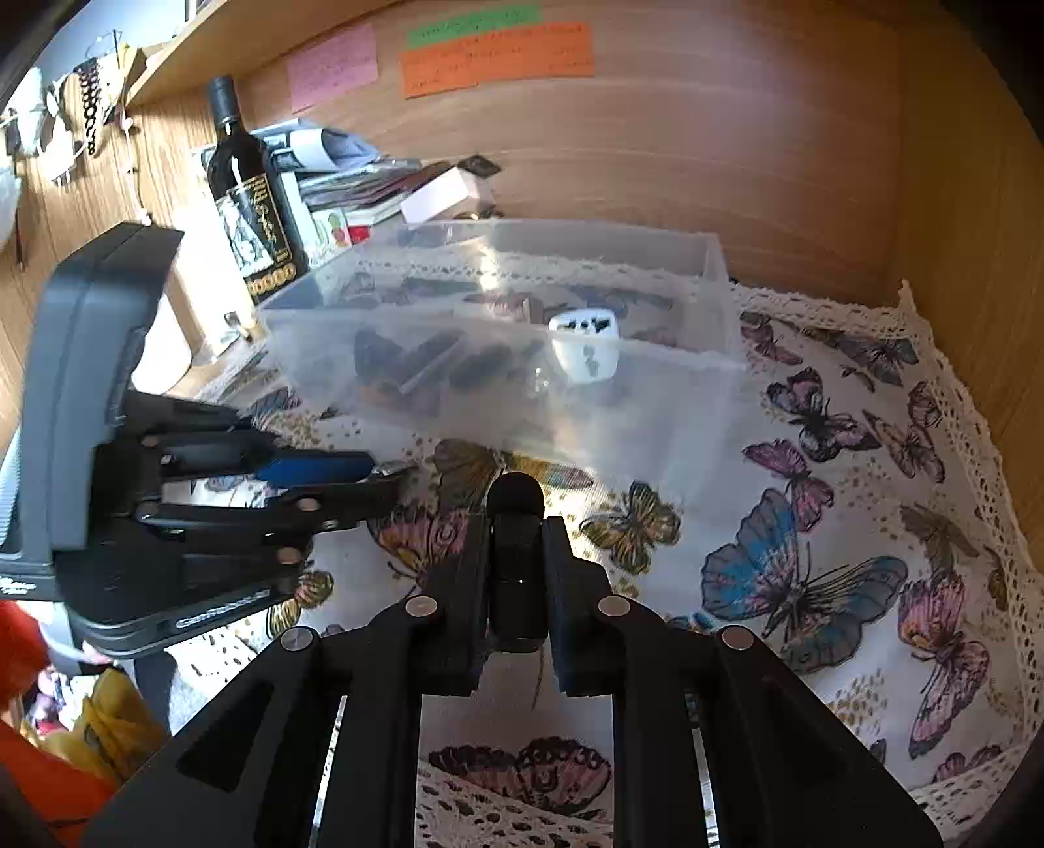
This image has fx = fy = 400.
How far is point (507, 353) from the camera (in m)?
0.15
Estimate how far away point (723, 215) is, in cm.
31.0
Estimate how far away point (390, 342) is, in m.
0.17
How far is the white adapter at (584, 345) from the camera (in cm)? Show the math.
Actual size ≈ 2.4 cm
Opposite edges: (552, 351), (619, 339)
Apparent size = √((619 - 552)² + (351 - 339)²) = 68 px
Distance = focal length · actual size / apparent size = 400 · 2.4 / 68 = 14.1 cm
